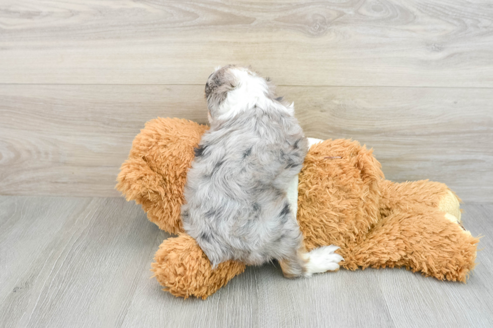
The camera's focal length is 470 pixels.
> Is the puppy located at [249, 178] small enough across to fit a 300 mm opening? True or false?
True
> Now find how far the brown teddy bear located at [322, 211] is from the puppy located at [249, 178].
110 mm
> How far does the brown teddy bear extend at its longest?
451 mm
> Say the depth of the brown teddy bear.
579 mm
